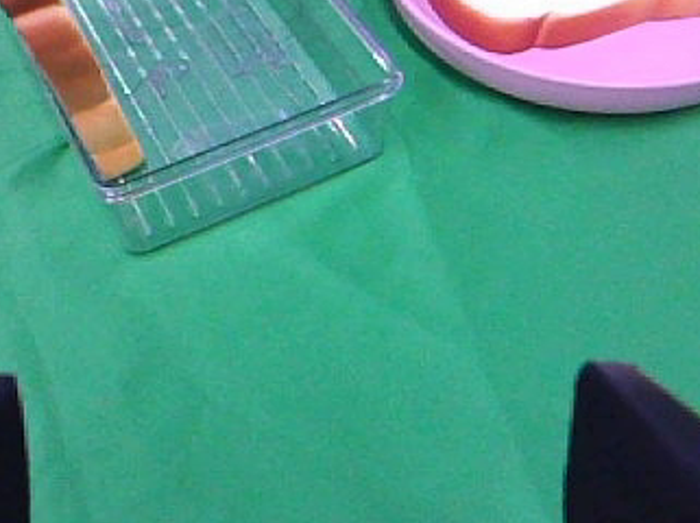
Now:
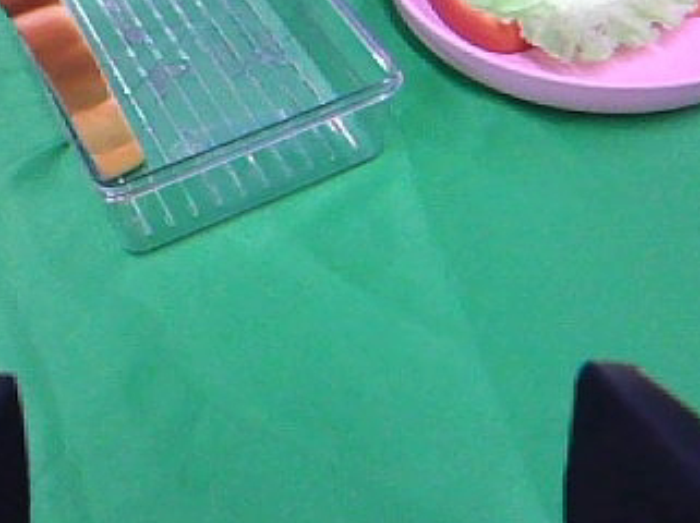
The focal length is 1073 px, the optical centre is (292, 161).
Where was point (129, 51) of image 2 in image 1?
[130, 51]
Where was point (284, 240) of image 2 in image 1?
[285, 241]
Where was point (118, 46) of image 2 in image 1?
[119, 47]
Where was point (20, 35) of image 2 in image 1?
[20, 36]
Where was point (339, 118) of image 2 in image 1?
[339, 119]
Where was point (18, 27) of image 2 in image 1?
[18, 27]
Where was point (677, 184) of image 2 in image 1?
[677, 184]
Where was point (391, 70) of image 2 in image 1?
[391, 71]
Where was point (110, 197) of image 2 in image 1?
[110, 197]
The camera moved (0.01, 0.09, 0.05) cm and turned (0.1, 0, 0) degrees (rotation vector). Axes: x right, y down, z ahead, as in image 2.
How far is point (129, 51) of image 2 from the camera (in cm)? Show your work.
In image 1: (130, 51)
Lens distortion: small
Corrected for the turn = (130, 51) rotated by (-0.1, 0, 0) degrees = (130, 53)
Parallax in y = 53 - 51 = 2 px, too small to triangulate
Depth by eye ≈ 52.3 cm
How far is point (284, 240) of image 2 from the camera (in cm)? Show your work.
In image 1: (285, 241)
Lens distortion: small
Corrected for the turn = (285, 241) rotated by (-0.1, 0, 0) degrees = (285, 243)
Parallax in y = 243 - 240 = 3 px, too small to triangulate
Depth by eye ≈ 44.5 cm
